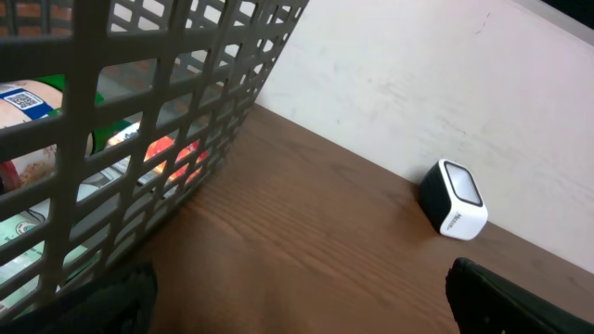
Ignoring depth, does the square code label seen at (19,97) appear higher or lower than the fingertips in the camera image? Higher.
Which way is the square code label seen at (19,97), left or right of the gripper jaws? Left.
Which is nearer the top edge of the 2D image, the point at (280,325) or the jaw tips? The jaw tips.
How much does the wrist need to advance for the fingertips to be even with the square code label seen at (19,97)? Approx. 0.117 meters.
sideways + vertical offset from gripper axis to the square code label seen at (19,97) Left 0.176 meters and up 0.029 meters.
